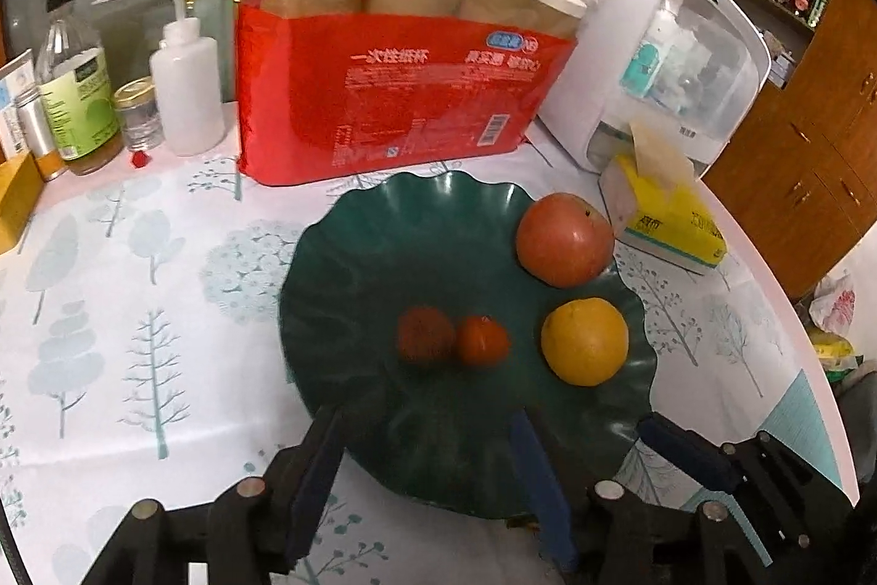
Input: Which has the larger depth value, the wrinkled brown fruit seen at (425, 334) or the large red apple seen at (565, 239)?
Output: The large red apple.
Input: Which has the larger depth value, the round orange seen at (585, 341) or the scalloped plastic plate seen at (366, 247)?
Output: The scalloped plastic plate.
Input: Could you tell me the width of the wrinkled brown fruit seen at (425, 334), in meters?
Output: About 0.031 m.
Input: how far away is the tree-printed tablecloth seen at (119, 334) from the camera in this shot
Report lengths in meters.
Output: About 0.183 m.
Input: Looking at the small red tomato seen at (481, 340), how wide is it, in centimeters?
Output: About 2.9 cm.
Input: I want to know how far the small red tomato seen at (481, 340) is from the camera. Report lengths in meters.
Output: About 0.192 m.
